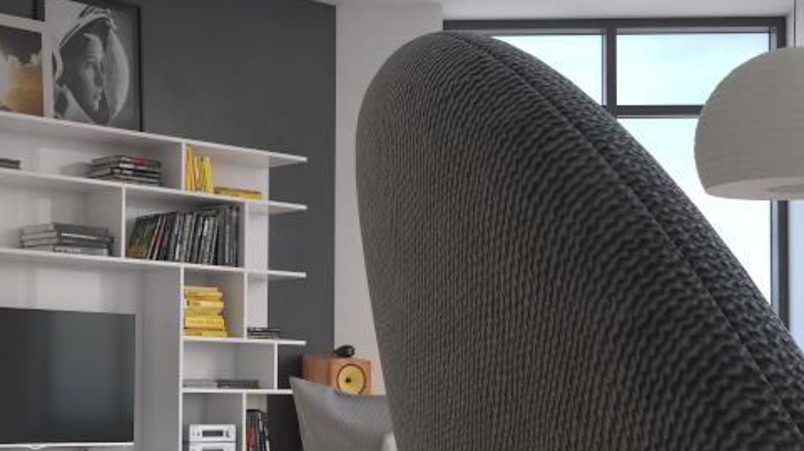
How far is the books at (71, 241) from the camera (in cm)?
688.4
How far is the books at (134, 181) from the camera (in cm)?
709.6
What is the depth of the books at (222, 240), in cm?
744.9
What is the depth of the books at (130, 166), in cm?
710.0
